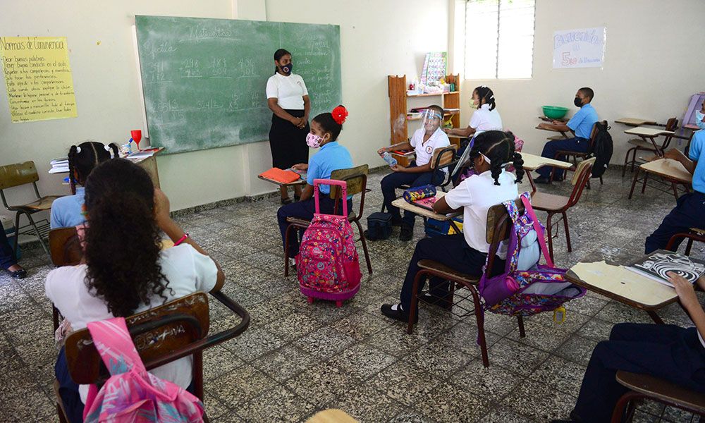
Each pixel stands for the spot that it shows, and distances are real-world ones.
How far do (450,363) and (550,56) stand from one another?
634 cm

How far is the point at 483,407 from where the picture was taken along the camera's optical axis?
2193mm

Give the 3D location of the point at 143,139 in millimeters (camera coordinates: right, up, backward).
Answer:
(-2146, 735, -5004)

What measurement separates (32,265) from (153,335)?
3.49 metres

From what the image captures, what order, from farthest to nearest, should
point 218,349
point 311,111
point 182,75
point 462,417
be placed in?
point 311,111 > point 182,75 > point 218,349 > point 462,417

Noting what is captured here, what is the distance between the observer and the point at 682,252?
157 inches

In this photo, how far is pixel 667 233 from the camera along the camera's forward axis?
334 centimetres

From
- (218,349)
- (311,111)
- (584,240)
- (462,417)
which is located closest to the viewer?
(462,417)

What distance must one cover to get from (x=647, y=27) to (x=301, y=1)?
15.0ft

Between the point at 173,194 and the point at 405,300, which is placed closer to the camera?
the point at 405,300

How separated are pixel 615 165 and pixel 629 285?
20.1 ft

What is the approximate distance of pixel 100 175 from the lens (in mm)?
1524

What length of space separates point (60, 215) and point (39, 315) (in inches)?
49.0

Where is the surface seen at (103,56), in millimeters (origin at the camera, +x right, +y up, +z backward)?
(-2344, 1467, -4598)

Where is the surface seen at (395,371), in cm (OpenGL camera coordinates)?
(22, -82, -249)

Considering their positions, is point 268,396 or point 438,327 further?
point 438,327

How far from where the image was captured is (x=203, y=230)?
484 centimetres

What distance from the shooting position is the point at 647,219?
15.6 feet

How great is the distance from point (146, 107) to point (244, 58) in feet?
4.05

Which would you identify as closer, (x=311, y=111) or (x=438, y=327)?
(x=438, y=327)

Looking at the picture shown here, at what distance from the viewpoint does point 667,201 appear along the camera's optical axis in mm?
5363

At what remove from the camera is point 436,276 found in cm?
305

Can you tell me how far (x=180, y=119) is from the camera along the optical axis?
5.14 metres
